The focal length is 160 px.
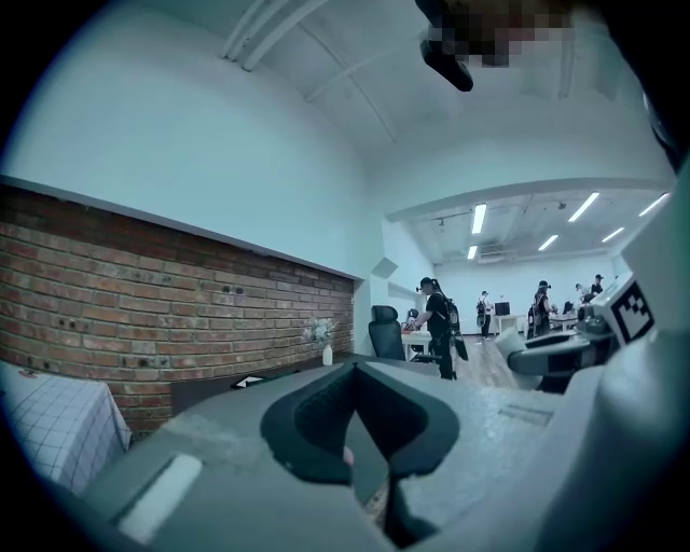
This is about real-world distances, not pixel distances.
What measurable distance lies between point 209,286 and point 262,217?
425 mm

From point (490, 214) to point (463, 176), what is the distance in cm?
265.7

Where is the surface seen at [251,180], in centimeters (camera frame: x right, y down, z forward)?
(-49.6, -50.6, 69.5)

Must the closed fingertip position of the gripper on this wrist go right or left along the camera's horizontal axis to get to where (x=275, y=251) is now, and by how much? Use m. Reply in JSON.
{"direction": "left", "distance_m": 0.392}

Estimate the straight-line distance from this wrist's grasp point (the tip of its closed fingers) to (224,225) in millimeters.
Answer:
778

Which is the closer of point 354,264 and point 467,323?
point 354,264

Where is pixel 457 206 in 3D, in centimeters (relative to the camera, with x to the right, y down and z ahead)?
(108.6, -71.0, 135.1)

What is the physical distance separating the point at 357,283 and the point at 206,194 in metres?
1.33

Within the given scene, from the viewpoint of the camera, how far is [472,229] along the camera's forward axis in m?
2.95

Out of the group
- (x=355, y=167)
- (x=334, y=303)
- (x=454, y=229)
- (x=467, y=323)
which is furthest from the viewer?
(x=467, y=323)

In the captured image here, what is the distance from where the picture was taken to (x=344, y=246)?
1.32 metres

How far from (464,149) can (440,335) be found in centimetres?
208.8

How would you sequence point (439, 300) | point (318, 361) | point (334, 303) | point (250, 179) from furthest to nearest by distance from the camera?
point (439, 300), point (334, 303), point (318, 361), point (250, 179)

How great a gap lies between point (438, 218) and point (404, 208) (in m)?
2.20

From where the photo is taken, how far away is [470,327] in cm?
432.6

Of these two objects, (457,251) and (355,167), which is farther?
(457,251)

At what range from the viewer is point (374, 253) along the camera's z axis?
4.948 ft

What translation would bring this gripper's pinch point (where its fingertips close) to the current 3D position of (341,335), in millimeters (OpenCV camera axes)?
(-64, 446, 1244)

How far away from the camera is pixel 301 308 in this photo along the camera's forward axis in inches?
41.55

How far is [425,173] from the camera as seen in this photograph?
1366mm

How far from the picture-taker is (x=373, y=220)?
1.59m

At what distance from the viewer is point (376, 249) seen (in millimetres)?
1505

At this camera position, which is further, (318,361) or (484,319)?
(484,319)

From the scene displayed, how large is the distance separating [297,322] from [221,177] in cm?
91.6

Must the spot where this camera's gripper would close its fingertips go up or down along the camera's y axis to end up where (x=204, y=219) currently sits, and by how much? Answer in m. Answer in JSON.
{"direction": "up", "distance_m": 0.295}

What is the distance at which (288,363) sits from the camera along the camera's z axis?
2.974 feet

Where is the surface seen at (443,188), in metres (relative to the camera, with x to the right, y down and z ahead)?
(0.875, -0.824, 1.247)
